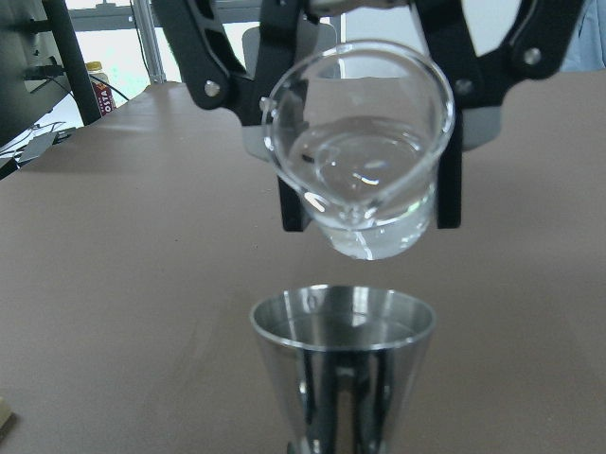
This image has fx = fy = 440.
i need the depth for pixel 512,141
roughly 27.5 inches
which is deeper the steel jigger seen at 344,350 or pixel 73,303
pixel 73,303
Of pixel 387,302 and pixel 282,67, which has the smaller depth?
pixel 282,67
Would you say pixel 161,318 sits under 10 inches away from the camera? Yes or no?
no
Depth check: is pixel 347,180 in front of pixel 138,203 from the camera's point of view? Yes or no?
yes
How long would a straight line from the steel jigger seen at 344,350 to pixel 161,318 be?
roughly 11.2 inches
Say how far pixel 387,302 is from pixel 347,180.
roughly 3.0 inches
